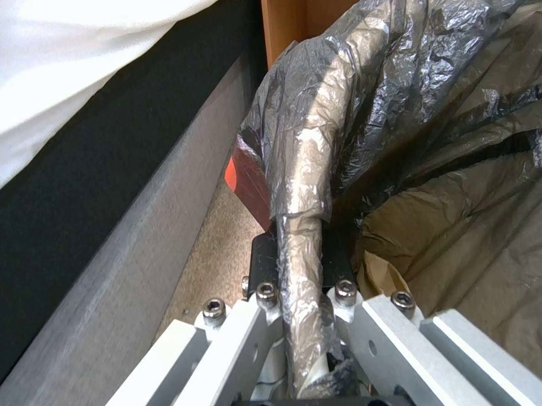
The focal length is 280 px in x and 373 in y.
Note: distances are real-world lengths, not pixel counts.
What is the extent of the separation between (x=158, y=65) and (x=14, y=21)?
0.184m

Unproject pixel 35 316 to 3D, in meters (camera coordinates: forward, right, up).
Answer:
(0.306, -0.263, -0.094)

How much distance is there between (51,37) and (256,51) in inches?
22.01

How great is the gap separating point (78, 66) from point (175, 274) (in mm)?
328

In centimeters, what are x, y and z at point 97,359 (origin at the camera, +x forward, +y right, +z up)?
(36.6, -23.1, -15.5)

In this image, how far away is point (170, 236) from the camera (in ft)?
1.587

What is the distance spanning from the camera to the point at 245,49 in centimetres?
66.3

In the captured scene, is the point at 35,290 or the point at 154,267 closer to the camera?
the point at 35,290

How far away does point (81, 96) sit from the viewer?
0.276 m

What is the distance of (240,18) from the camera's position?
57.2 centimetres

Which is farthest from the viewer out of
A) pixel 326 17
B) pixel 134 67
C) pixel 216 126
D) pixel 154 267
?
pixel 326 17

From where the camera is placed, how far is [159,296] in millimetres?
481

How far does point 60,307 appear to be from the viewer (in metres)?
0.333

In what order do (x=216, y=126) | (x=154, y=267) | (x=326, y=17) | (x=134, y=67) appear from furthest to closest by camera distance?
(x=326, y=17) > (x=216, y=126) > (x=154, y=267) > (x=134, y=67)

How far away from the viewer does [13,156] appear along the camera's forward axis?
23.8 cm

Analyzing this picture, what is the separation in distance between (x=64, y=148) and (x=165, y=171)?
170mm

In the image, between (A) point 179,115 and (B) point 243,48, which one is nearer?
(A) point 179,115

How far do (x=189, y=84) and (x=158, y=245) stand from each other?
20.8cm

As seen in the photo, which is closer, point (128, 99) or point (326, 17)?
point (128, 99)

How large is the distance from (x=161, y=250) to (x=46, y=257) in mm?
178

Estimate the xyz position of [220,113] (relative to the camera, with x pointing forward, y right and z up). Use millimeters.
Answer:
(614, -110, 153)

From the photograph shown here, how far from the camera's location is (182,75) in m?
0.437

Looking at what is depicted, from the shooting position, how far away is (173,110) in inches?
17.20
